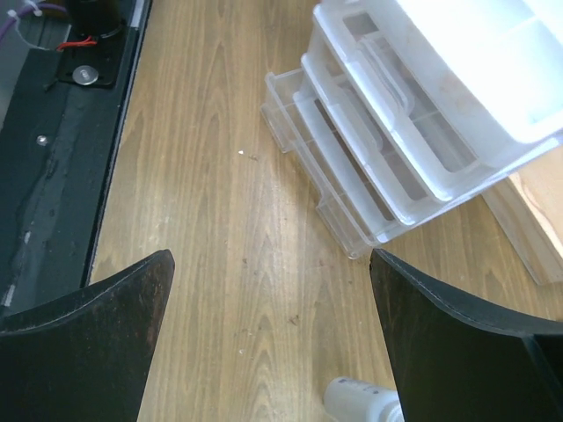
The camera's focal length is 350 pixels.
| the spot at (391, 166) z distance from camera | 34.6 cm |
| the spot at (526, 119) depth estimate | 22.1 cm |
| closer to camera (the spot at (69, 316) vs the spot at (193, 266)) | the spot at (69, 316) |
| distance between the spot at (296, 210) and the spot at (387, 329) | 29.8 cm |
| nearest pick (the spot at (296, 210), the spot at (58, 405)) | the spot at (58, 405) |
